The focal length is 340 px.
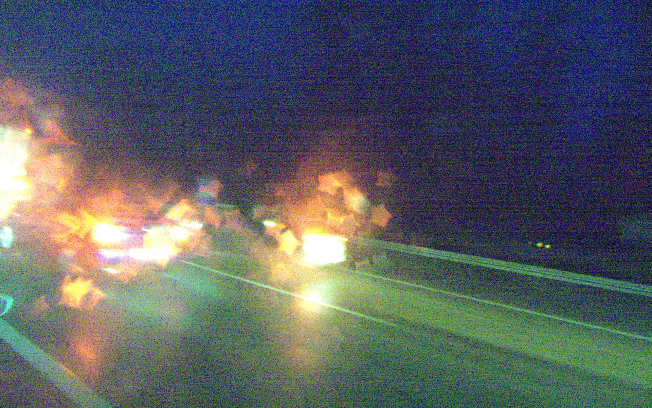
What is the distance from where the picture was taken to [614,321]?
7541 mm

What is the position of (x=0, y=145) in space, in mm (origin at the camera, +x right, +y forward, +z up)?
(-18801, 19273, 3722)

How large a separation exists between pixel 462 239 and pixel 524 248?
9.23 feet

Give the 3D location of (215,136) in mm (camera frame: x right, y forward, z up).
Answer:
(-6799, 20338, 4452)

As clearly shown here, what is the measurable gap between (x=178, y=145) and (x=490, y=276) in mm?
32281

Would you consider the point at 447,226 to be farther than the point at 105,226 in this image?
Yes

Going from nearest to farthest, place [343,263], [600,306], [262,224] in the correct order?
[343,263], [262,224], [600,306]

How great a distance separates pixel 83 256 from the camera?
471 cm

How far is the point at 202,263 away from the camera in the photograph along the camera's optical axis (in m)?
5.02

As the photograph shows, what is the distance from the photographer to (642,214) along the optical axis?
25523 millimetres

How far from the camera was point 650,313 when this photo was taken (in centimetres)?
931

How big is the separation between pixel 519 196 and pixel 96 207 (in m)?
26.2

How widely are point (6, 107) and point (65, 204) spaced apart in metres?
20.7

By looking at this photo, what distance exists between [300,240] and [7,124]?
72.1ft

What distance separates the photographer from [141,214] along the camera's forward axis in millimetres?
4593

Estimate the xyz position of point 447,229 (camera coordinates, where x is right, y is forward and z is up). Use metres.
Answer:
(7.36, 20.56, -0.98)

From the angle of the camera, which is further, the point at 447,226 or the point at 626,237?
the point at 626,237

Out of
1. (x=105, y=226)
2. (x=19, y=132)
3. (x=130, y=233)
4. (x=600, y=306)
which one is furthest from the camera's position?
(x=19, y=132)

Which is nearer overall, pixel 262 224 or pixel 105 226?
pixel 105 226

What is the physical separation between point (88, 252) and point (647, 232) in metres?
34.5

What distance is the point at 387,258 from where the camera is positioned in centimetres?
1332

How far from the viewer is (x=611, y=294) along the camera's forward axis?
1199cm

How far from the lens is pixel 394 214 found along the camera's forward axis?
2420 centimetres
